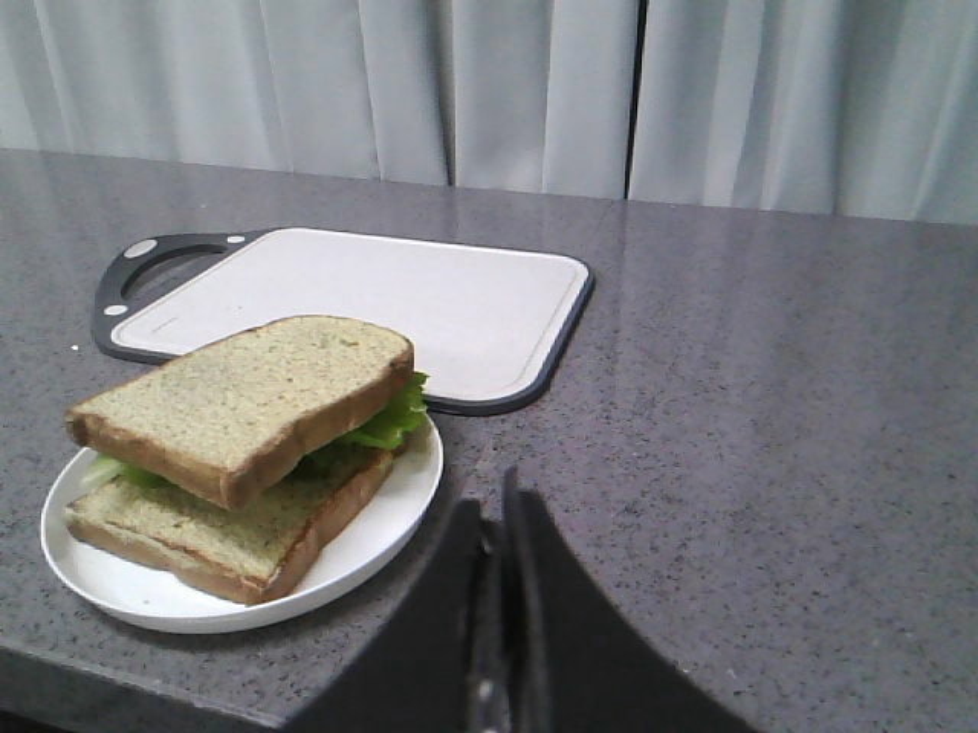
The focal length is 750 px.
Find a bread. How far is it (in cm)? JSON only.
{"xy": [225, 419], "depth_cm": 32.7}
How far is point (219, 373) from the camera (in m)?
0.37
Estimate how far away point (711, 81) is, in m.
0.73
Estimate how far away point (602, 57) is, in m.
0.73
